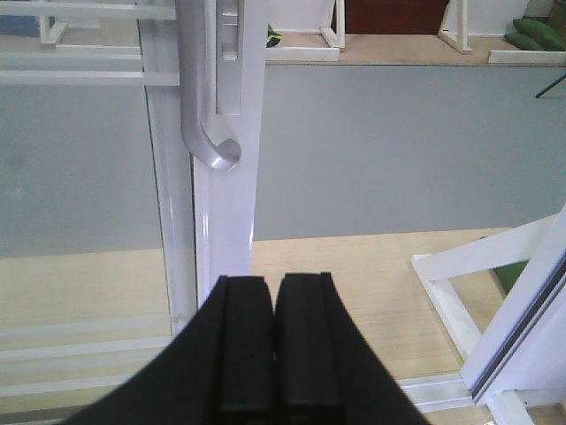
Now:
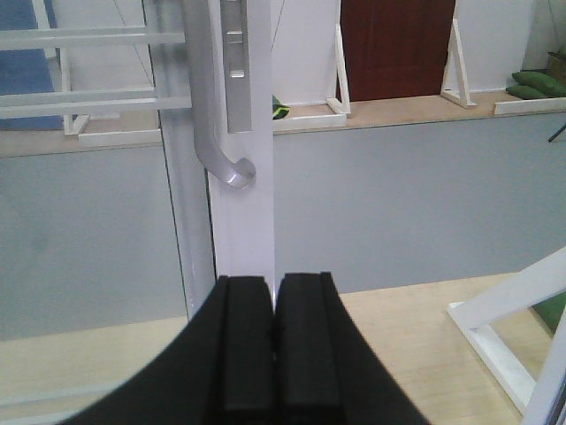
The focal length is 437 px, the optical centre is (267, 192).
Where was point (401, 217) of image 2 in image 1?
[380, 165]
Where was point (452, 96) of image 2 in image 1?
[449, 38]
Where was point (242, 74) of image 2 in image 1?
[235, 57]
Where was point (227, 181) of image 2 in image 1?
[211, 164]
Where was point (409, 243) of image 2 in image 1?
[385, 192]
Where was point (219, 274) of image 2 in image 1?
[199, 241]
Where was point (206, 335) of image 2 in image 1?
on the gripper
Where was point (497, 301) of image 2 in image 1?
[457, 261]
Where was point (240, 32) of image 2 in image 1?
[236, 14]
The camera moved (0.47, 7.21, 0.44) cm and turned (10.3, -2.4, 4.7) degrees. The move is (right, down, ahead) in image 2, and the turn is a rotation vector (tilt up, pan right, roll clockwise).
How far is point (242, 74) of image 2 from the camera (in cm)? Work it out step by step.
Match in image 1: (235, 57)
Lens distortion: small
Without the rotation = (235, 57) rotated by (-10.3, 2.4, -4.7) degrees = (247, 142)
Disparity in y = 142 - 74 = 68 px
Pixels from centre = 142 - 192 = -50 px
Depth = (focal length * move down - pixels from centre * move ahead) / disparity = (437 * 7.21 - (-50) * 0.44) / 68 = (3150.77 - (-22)) / 68 = 3172.77 / 68 = 46.7 cm
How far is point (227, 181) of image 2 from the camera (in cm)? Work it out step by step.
Match in image 1: (211, 164)
Lens distortion: small
Without the rotation = (211, 164) rotated by (-10.3, 2.4, -4.7) degrees = (230, 247)
Disparity in y = 247 - 181 = 66 px
Pixels from centre = 247 - 192 = 55 px
Depth = (focal length * move down - pixels from centre * move ahead) / disparity = (437 * 7.21 - 55 * 0.44) / 66 = (3150.77 - 24.2) / 66 = 3126.57 / 66 = 47.4 cm
